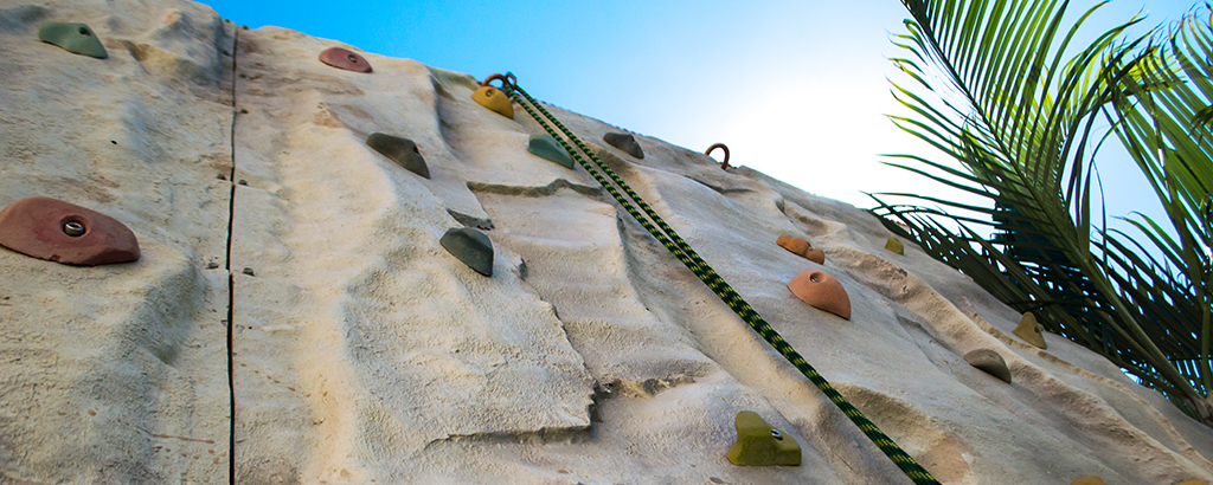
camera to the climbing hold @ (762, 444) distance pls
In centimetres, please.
Estimated at 122 centimeters.

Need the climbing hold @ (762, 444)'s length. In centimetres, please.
It's about 11 centimeters long.

